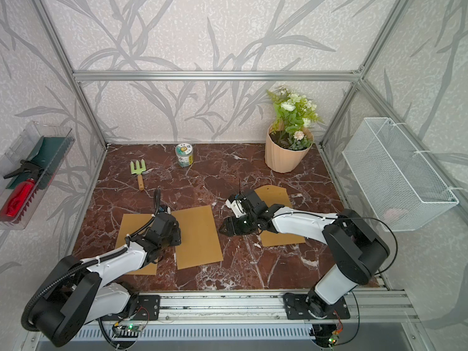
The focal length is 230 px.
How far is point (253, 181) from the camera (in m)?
1.071
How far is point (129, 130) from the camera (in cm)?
120.5
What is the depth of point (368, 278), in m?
0.446
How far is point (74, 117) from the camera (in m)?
1.013
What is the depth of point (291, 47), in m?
0.899
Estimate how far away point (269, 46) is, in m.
0.898
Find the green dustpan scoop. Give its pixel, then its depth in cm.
(50, 149), 76.3 cm
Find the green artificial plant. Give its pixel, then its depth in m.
(295, 115), 0.928 m
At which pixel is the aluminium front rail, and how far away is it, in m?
(368, 309), 0.755 m
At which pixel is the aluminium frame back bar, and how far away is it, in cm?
(355, 75), 95.3 cm
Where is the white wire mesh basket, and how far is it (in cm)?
(409, 195), 62.2 cm
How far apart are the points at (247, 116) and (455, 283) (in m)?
0.899
